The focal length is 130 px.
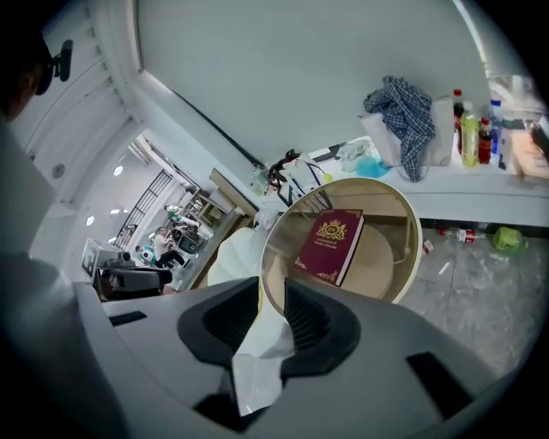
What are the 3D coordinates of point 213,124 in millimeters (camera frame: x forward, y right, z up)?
(1190, -653, 1007)

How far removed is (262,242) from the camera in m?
0.826

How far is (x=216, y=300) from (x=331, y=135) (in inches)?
34.48

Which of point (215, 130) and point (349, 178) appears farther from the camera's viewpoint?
point (215, 130)

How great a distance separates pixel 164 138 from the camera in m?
1.599

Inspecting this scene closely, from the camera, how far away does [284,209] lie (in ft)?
4.043

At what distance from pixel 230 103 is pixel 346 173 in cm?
102.5

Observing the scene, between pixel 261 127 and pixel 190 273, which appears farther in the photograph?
pixel 190 273

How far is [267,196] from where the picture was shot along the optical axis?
4.478ft

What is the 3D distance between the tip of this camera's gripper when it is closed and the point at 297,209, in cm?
62.4

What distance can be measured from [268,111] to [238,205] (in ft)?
5.795

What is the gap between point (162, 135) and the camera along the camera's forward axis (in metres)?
1.531

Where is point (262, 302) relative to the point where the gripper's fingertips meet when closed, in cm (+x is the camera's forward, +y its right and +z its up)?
(58.8, -5.4, -47.0)

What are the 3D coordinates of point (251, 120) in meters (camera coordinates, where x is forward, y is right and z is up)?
(0.896, -0.164, 0.763)

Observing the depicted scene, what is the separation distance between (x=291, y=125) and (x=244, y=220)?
71.32 inches

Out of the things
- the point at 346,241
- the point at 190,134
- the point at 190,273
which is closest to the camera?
the point at 346,241

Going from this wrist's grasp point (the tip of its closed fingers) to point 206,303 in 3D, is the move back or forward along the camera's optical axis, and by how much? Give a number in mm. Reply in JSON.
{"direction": "back", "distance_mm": 50}

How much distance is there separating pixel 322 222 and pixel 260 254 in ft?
1.849

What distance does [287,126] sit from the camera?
77.6 centimetres

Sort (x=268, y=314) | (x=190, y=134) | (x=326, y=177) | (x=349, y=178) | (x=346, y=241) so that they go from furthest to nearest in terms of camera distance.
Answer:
(x=190, y=134), (x=326, y=177), (x=268, y=314), (x=349, y=178), (x=346, y=241)

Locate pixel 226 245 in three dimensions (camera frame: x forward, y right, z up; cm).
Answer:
(104.9, -39.2, -25.6)

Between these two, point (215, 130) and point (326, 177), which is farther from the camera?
point (215, 130)

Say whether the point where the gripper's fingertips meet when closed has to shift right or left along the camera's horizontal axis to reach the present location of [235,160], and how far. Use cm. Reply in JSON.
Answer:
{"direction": "left", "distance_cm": 40.4}

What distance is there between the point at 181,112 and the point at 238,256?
162.6cm

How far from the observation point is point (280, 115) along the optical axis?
723 mm

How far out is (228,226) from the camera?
91.15 inches

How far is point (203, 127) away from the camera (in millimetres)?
1157
